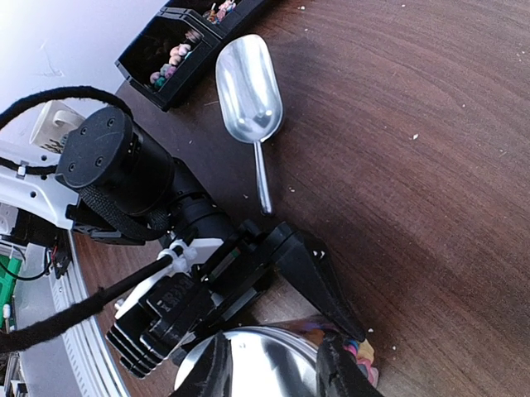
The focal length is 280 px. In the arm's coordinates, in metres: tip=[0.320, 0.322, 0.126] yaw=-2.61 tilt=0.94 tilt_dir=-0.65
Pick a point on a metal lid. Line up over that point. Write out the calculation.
Metal lid: pixel (275, 361)
Where the gripper would land: (286, 344)
Error right in the image ~ -0.004 m
Error up in the image ~ -0.007 m
Image right, in the arm's axes = (cos(yaw), sin(yaw)) = (cos(-2.61), sin(-2.61)) = (-0.862, -0.507)
Image up, in the arm's axes = (-sin(yaw), cos(yaw)) = (0.507, -0.862)
Move = error right * image right + error up * image up = -0.004 * (-0.862, -0.507) + (-0.007) * (0.507, -0.862) = (0.000, 0.008) m
New position = tip + move = (0.320, 0.322) + (0.000, 0.008) = (0.320, 0.330) m
Length of the move = sqrt(0.000**2 + 0.008**2) = 0.008 m
Lined up before moving (within 0.02 m)? 0.008 < 0.02, so yes
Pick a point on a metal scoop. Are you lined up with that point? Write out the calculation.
Metal scoop: pixel (247, 86)
Where the gripper would land: (286, 344)
Error right in the image ~ -0.054 m
Error up in the image ~ 0.210 m
Image right, in the arm's axes = (cos(yaw), sin(yaw)) = (cos(-2.61), sin(-2.61)) = (-0.862, -0.507)
Image up, in the arm's axes = (-sin(yaw), cos(yaw)) = (0.507, -0.862)
Move = error right * image right + error up * image up = -0.054 * (-0.862, -0.507) + 0.210 * (0.507, -0.862) = (0.153, -0.154) m
New position = tip + move = (0.320, 0.322) + (0.153, -0.154) = (0.473, 0.168) m
Length of the move = sqrt(0.153**2 + (-0.154)**2) = 0.217 m
Lined up (within 0.02 m)? 0.217 >= 0.02, so no
